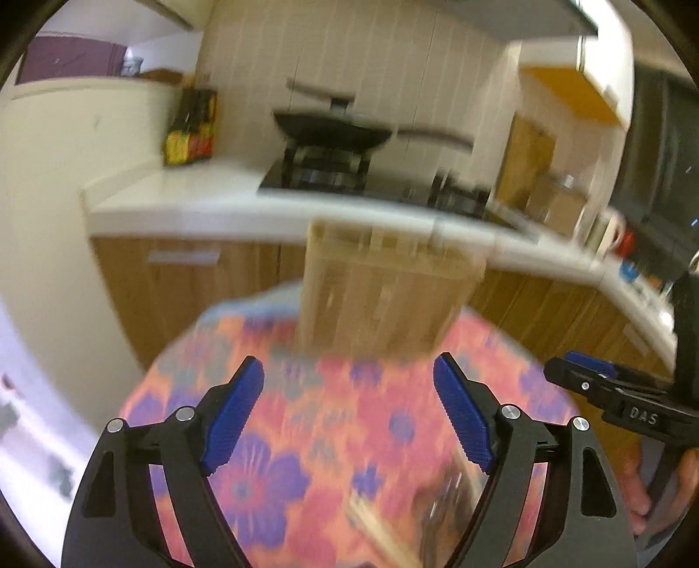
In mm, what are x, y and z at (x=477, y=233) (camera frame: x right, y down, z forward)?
(268, -117, 508)

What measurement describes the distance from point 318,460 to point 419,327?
182 millimetres

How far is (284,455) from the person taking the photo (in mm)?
208

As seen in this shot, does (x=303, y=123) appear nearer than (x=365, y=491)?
No

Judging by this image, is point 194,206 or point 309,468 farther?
point 194,206

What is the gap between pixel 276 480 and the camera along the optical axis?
187mm

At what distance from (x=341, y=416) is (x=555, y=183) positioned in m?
1.084

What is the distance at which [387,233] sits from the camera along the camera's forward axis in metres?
0.299

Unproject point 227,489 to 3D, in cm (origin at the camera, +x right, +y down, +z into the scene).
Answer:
(-10.5, 17.2, 16.6)

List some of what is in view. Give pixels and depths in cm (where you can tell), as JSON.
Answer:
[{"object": "cream tiled wall", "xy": [358, 57]}, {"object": "dark pan", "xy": [331, 128], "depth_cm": 49.8}, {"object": "white countertop", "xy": [183, 197], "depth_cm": 38.5}, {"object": "gas hob", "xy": [323, 174], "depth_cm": 60.8}]

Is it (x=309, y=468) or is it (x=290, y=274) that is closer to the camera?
(x=309, y=468)

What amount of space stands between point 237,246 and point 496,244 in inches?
19.50

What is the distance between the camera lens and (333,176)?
2.011 ft

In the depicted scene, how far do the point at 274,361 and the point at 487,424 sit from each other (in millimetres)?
267

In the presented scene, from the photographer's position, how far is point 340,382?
29.3 centimetres

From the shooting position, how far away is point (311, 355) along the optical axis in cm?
31.3

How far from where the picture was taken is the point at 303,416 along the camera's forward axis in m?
0.249

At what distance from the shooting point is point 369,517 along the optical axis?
0.558 feet
